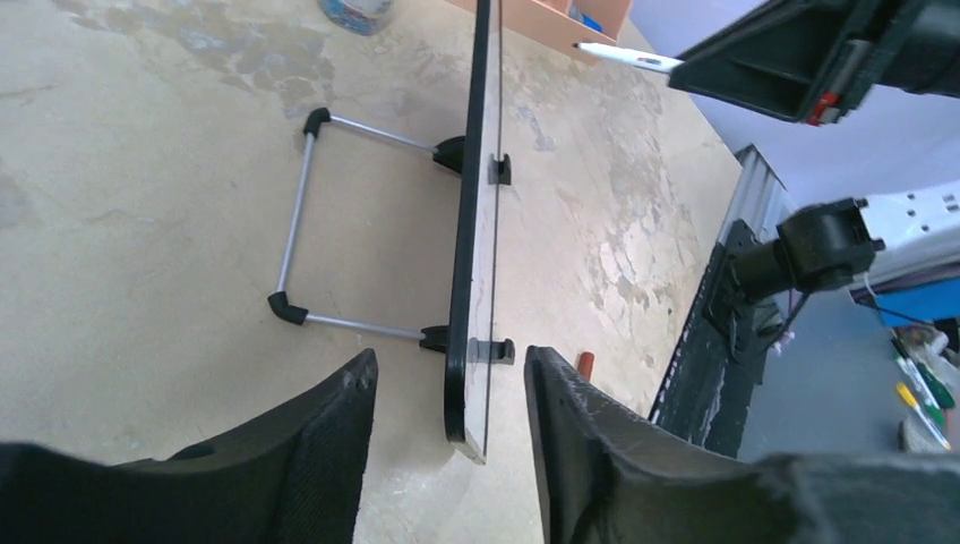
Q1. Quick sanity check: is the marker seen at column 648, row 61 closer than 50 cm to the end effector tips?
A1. Yes.

